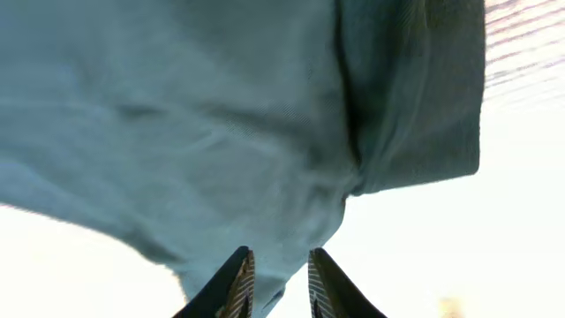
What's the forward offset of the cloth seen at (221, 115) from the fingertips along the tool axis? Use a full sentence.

Ignoring sideways offset, the cloth seen at (221, 115) is ahead of the fingertips along the approach axis by 114 millimeters.

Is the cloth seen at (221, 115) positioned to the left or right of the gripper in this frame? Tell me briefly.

The cloth seen at (221, 115) lies to the gripper's left.

